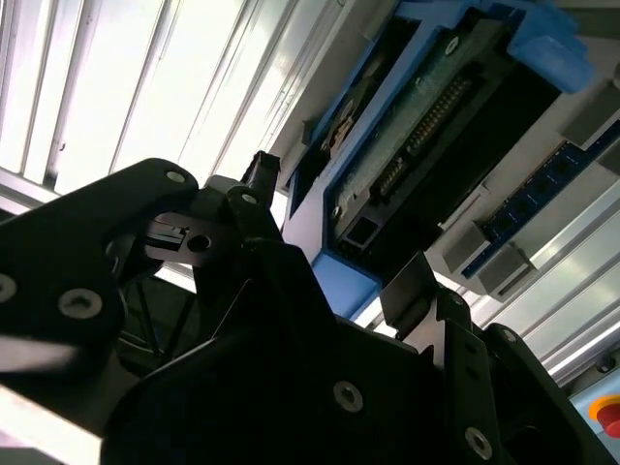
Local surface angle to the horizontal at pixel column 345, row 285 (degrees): 11
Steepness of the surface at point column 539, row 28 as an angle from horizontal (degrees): 53
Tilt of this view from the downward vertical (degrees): 32
